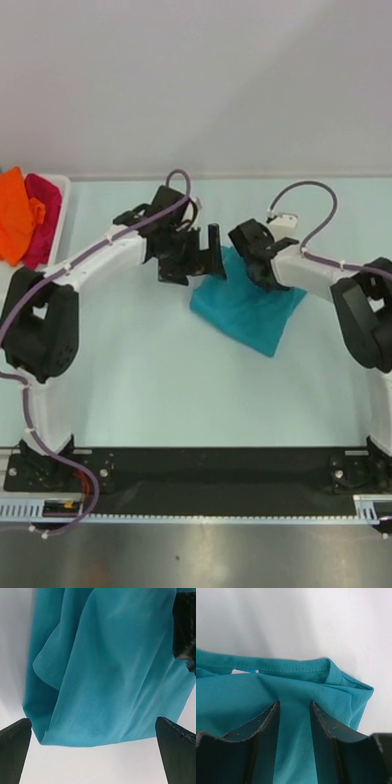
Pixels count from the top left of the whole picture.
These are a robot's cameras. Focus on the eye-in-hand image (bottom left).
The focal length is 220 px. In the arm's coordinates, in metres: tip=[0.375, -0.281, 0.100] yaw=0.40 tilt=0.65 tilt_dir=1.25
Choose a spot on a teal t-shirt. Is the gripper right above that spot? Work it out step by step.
Teal t-shirt: at (104, 661)
Where the gripper would land: (75, 707)
Gap right in the picture ≈ 0.029 m
Gap up in the picture ≈ 0.032 m
Picture right, in the arm's axes = (cos(yaw), sin(yaw)) = (cos(0.40), sin(0.40)) = (0.921, 0.389)
Picture up, in the arm's axes = (-sin(yaw), cos(yaw)) = (-0.389, 0.921)
Move = gap right × picture right + gap up × picture up = 0.029 × (0.921, 0.389) + 0.032 × (-0.389, 0.921) = (0.014, 0.041) m
New position = tip + move = (0.375, -0.281) + (0.014, 0.041) = (0.389, -0.240) m
Distance to move = √(0.014² + 0.041²) = 0.043 m
Lined up (within 0.02 m)? 0.043 ≥ 0.02, so no
